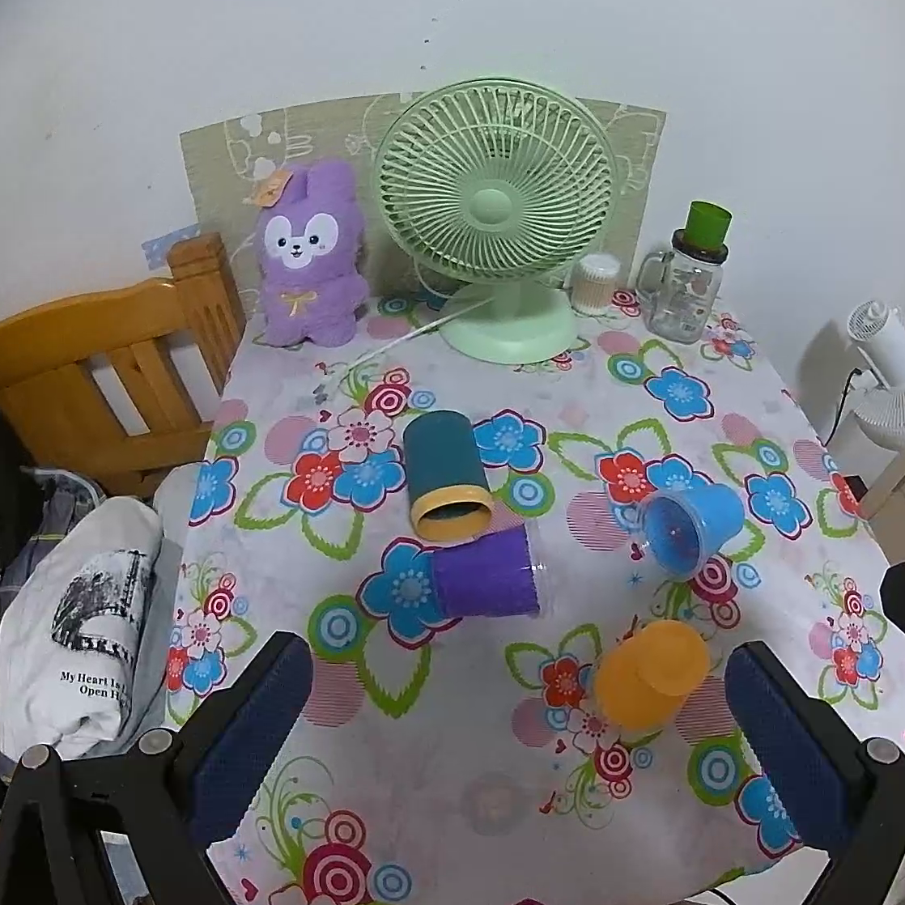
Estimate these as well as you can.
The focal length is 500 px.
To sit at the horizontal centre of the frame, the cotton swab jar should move left.
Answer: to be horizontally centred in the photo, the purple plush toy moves right.
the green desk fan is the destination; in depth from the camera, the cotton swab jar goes closer
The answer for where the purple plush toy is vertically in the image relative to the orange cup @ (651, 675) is up.
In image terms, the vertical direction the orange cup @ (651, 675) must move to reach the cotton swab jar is up.
